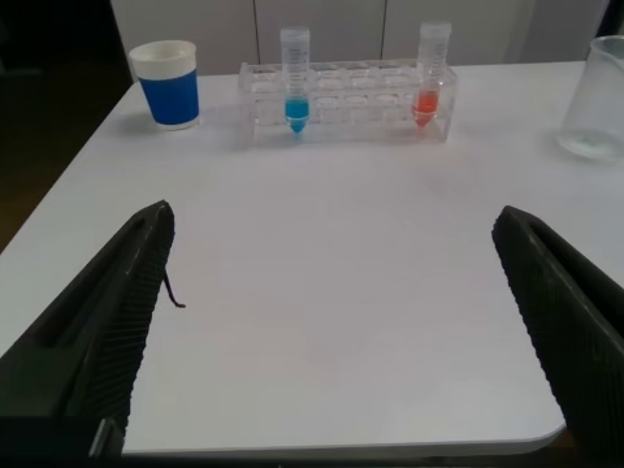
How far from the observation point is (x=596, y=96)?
434 millimetres

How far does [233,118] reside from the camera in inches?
21.50

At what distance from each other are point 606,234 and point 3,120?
277.5cm

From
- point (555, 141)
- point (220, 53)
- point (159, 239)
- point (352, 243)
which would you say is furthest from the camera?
point (220, 53)

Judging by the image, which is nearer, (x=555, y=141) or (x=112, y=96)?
(x=555, y=141)

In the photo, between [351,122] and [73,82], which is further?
[73,82]

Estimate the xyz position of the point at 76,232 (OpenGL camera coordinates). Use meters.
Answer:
(-0.219, 0.002, -0.378)

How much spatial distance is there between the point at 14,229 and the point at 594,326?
6.193 feet

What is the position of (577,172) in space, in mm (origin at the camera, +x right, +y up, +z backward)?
(274, 64, -443)

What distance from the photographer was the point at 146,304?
0.096 metres

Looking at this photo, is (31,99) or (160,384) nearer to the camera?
(160,384)

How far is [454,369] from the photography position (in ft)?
0.896

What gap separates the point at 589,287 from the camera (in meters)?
0.089

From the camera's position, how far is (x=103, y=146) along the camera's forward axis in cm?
49.7

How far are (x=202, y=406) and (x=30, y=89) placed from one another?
3002 mm

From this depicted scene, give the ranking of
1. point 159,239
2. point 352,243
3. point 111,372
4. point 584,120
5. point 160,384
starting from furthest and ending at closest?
point 584,120 > point 352,243 > point 160,384 > point 159,239 > point 111,372

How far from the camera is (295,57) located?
457 mm

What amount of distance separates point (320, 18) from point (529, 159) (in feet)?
3.385

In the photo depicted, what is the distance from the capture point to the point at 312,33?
1313mm

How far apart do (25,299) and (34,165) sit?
6.302ft

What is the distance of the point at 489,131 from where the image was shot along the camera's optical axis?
0.512 metres

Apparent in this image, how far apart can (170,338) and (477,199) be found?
0.302 m

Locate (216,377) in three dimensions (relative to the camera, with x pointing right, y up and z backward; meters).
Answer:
(-0.062, -0.093, -0.269)
